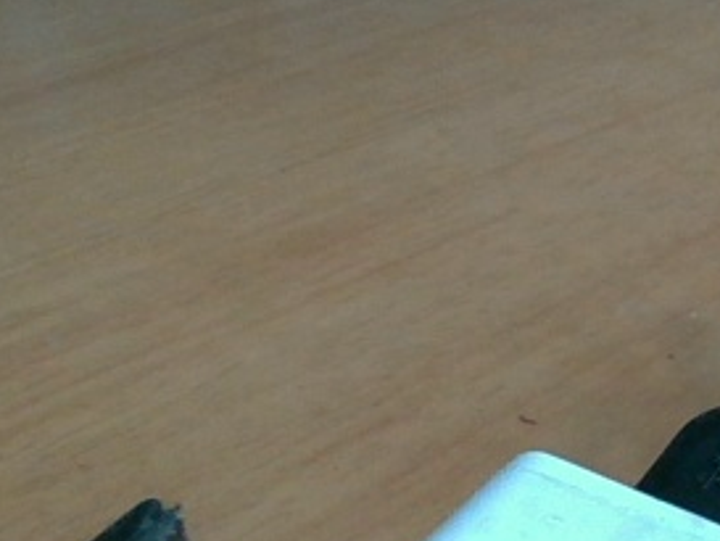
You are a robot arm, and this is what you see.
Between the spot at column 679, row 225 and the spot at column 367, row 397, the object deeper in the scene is the spot at column 679, row 225.
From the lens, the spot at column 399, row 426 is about one hundred eighty-one millimetres away.
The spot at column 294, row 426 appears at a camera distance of one hundred eighty-five millimetres.
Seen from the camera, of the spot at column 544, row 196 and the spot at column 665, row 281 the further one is the spot at column 544, row 196.
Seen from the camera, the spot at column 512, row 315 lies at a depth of two hundred eight millimetres.
